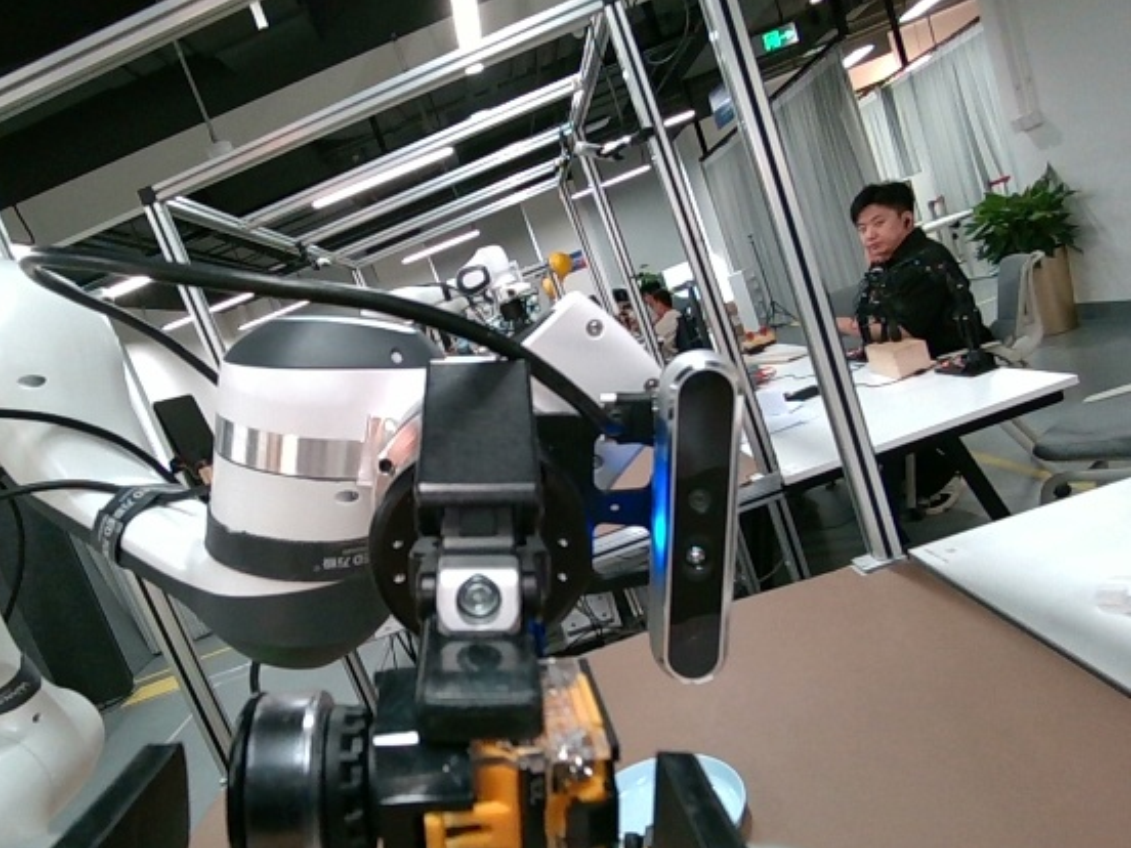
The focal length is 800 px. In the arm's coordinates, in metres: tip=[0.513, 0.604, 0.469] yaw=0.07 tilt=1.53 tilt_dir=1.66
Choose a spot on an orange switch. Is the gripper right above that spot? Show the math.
Orange switch: at (490, 828)
Going straight down, the gripper lands: below the picture
Offset right in the picture ≈ 0.002 m
Offset up in the picture ≈ 0.024 m
Picture right, in the arm's axes = (cos(yaw), sin(yaw)) = (cos(0.07), sin(0.07)) = (0.998, 0.070)
Picture up, in the arm's axes = (-sin(yaw), cos(yaw)) = (-0.070, 0.998)
Move = offset right × picture right + offset up × picture up = 0.002 × (0.998, 0.070) + 0.024 × (-0.070, 0.998) = (0.000, 0.024) m
Goal = tip + move = (0.513, 0.604) + (0.000, 0.024) = (0.513, 0.628) m
Distance to move = √(0.000² + 0.024²) = 0.024 m
Lined up (within 0.02 m)? 0.024 ≥ 0.02, so no
